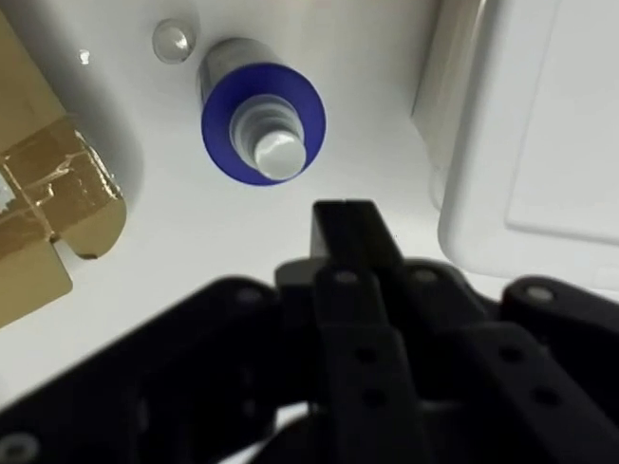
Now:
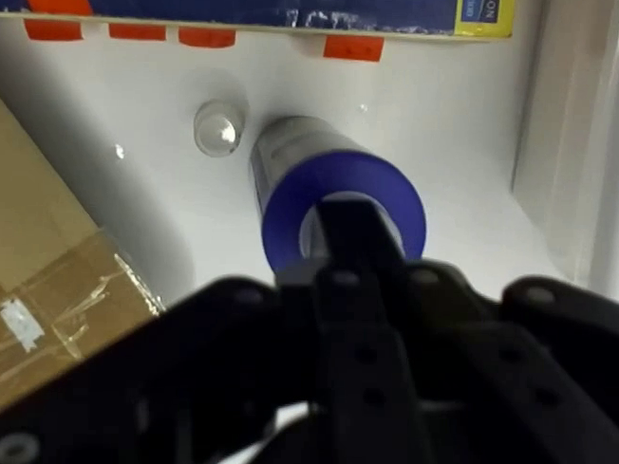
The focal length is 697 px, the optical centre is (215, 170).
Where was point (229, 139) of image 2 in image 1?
[182, 49]
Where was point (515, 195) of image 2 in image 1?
[413, 119]
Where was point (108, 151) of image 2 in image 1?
[77, 54]
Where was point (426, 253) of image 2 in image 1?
[338, 164]
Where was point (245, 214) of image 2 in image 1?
[190, 113]
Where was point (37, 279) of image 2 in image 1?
[12, 151]
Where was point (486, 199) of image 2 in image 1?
[390, 122]
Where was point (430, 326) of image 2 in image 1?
on the gripper
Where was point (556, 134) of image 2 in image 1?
[444, 65]
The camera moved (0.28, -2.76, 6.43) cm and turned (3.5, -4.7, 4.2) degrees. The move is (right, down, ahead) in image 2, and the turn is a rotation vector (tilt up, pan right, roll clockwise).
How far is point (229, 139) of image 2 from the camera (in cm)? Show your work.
In image 1: (182, 49)
Lens distortion: small
With the camera's turn undone = (182, 49) rotated by (-3.5, 4.7, -4.2) degrees = (232, 93)
Disparity in y = 93 - 139 = -46 px
Pixels from centre = 93 - 170 = -77 px
Depth = (focal length * move down - pixels from centre * move ahead) / disparity = (697 * (-2.76) - (-77) * 6.43) / (-46) = (-1923.72 - (-495.11)) / (-46) = -1428.61 / (-46) = 31.1 cm
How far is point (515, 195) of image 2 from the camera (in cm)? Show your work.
In image 1: (413, 119)
Lens distortion: small
With the camera's turn undone = (413, 119) rotated by (-3.5, 4.7, -4.2) degrees = (473, 144)
Disparity in y = 144 - 195 = -51 px
Pixels from centre = 144 - 170 = -26 px
Depth = (focal length * move down - pixels from centre * move ahead) / disparity = (697 * (-2.76) - (-26) * 6.43) / (-51) = (-1923.72 - (-167.18)) / (-51) = -1756.54 / (-51) = 34.4 cm
